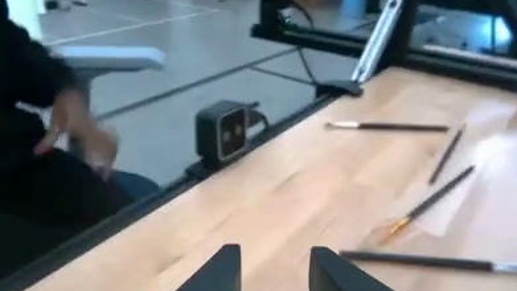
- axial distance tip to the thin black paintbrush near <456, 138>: 37 cm
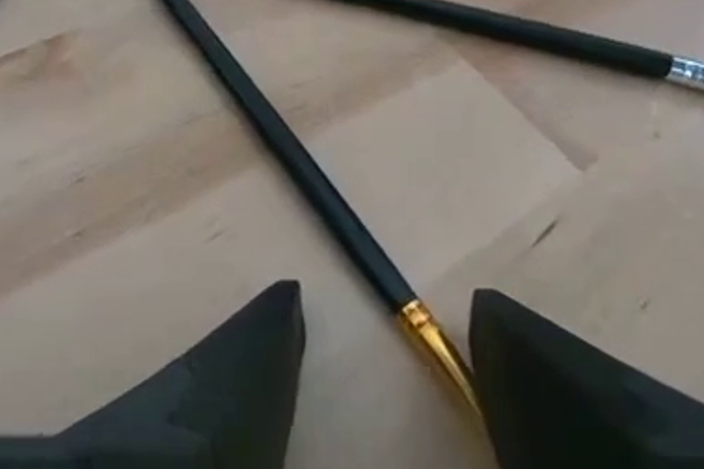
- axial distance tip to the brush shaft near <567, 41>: 6 cm
